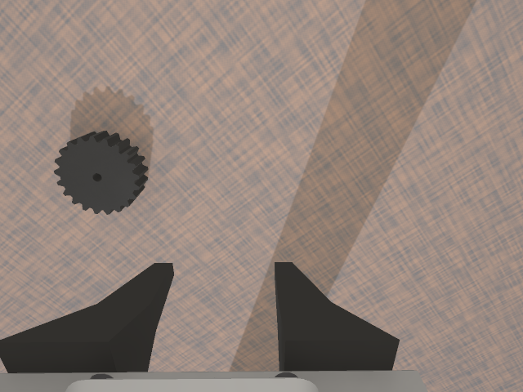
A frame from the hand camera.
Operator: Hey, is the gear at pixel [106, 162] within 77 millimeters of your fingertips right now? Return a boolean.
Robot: false
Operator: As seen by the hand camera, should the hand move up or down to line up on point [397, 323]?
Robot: down
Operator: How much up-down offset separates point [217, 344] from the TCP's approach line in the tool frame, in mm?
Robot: down by 162 millimeters
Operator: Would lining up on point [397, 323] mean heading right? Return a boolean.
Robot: true
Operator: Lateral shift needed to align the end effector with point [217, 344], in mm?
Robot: left by 24 millimeters
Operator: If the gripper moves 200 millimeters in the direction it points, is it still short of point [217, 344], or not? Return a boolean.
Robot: false
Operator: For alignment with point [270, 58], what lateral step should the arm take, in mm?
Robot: right by 19 millimeters
